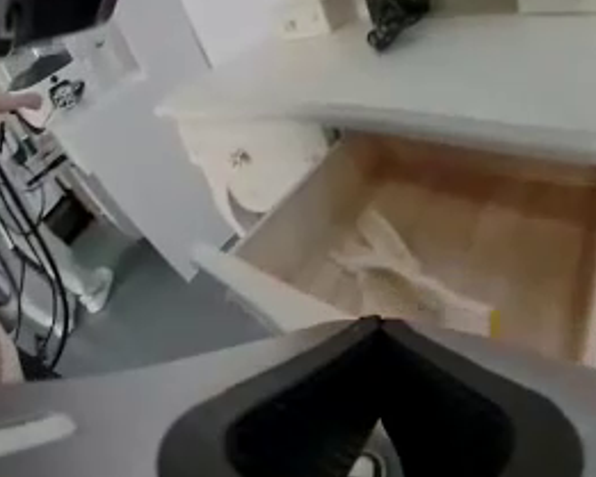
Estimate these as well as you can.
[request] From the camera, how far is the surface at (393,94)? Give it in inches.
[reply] 13 inches.
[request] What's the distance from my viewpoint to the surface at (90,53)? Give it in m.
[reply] 1.45 meters.
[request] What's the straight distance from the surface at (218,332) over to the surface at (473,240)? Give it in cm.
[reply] 106 centimeters.
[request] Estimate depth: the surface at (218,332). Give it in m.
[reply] 1.23 meters.
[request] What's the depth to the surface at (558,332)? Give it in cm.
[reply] 23 centimeters.
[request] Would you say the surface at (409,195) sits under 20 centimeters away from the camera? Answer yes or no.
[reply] No.
